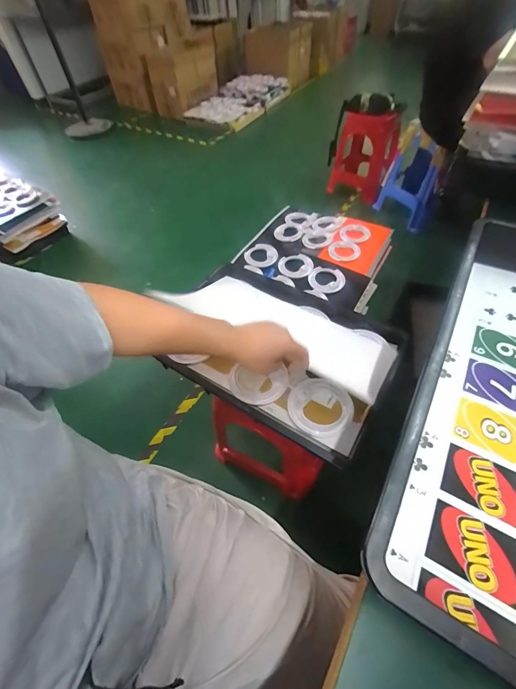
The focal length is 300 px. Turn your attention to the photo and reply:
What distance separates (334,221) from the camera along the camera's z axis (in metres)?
1.442

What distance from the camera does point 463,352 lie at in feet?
1.344

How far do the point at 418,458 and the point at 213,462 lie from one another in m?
0.834

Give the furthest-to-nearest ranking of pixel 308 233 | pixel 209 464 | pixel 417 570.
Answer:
pixel 308 233 → pixel 209 464 → pixel 417 570

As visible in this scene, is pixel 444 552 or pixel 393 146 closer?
pixel 444 552

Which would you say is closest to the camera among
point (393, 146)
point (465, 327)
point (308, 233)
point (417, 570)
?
point (417, 570)

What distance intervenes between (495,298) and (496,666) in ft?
1.470

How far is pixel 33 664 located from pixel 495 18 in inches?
89.75

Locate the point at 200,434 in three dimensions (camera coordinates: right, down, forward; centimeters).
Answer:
(-21.6, 33.7, 112.8)

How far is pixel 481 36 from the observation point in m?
1.331

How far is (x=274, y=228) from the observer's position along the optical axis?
4.835 feet

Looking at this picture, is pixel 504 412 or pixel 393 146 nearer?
pixel 504 412

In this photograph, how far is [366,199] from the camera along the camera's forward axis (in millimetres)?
1958

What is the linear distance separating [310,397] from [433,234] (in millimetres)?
1531

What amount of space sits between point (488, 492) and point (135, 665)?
0.415 meters

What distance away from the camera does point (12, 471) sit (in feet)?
0.610

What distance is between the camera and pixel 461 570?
27.4 centimetres

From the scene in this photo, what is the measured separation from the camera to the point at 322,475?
0.904 meters

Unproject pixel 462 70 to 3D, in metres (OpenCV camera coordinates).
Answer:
(0.979, -1.310, 1.439)

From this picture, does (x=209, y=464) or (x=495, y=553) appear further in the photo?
(x=209, y=464)

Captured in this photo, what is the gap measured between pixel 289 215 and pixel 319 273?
49.9 cm

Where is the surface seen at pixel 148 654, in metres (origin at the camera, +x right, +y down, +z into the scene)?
(-0.123, 0.348, 0.337)

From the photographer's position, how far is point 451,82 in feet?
4.866
